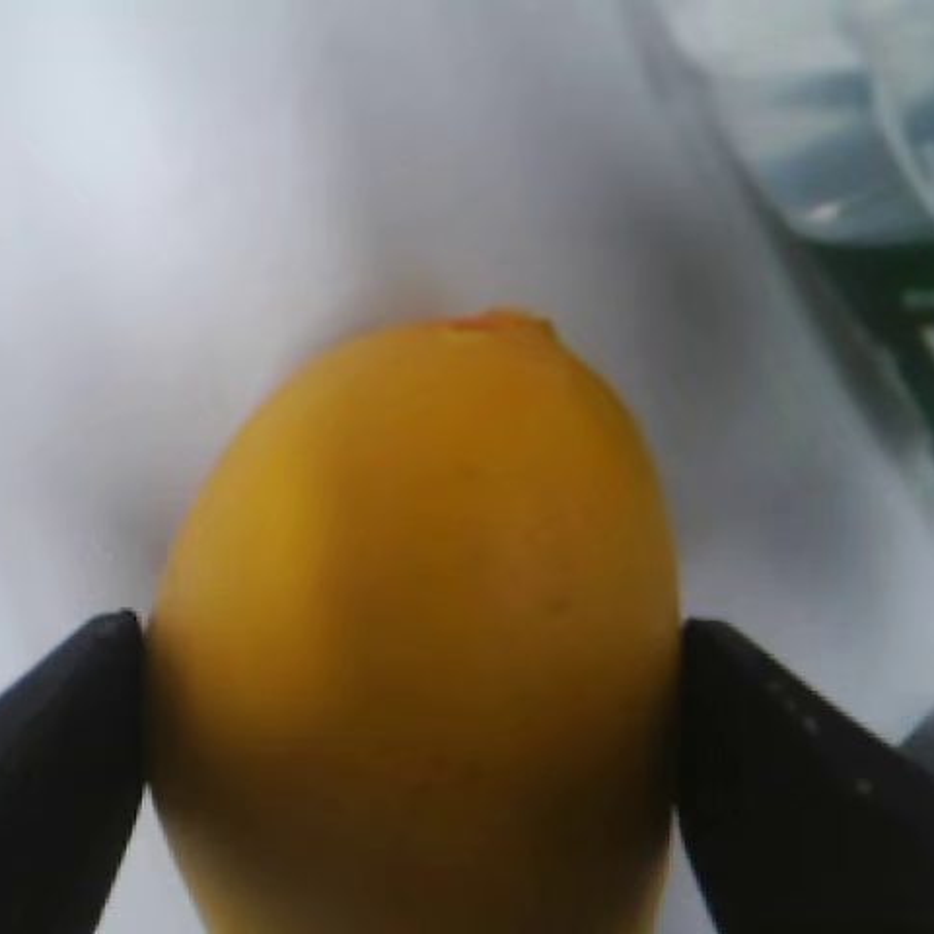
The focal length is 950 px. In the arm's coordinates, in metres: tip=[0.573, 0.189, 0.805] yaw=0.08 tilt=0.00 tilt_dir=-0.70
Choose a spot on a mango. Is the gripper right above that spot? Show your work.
Mango: pixel (415, 645)
Going straight down, the gripper lands at: (407, 715)
Error right in the image ≈ 0.001 m
Error up in the image ≈ 0.023 m
Image right, in the arm's axes = (cos(yaw), sin(yaw)) = (cos(0.08), sin(0.08)) = (0.997, 0.080)
Image up, in the arm's axes = (-sin(yaw), cos(yaw)) = (-0.080, 0.997)
Move = error right × image right + error up × image up = 0.001 × (0.997, 0.080) + 0.023 × (-0.080, 0.997) = (-0.001, 0.023) m
Target = tip + move = (0.573, 0.189) + (-0.001, 0.023) = (0.572, 0.212) m
Length of the move = √((-0.001)² + 0.023²) = 0.023 m
Lined up (within 0.02 m)? 0.023 ≥ 0.02, so no
